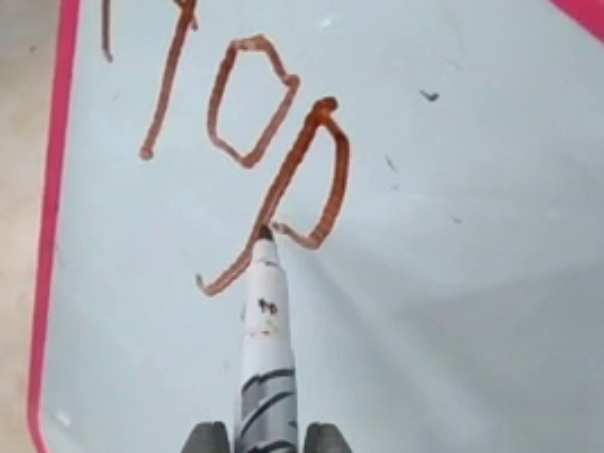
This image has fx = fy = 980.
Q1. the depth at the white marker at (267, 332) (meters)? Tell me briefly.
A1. 0.16 metres, roughly.

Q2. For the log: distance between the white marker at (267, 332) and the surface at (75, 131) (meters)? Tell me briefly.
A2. Close to 0.11 metres.

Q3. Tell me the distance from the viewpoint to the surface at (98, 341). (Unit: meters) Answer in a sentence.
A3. The camera is 0.28 metres from the surface at (98, 341).

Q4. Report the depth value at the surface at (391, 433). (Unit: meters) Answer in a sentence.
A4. Its depth is about 0.19 metres.

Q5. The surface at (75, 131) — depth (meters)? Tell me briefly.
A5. Looks like 0.25 metres.

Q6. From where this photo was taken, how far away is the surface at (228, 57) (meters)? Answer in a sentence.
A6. The camera is 0.19 metres from the surface at (228, 57).

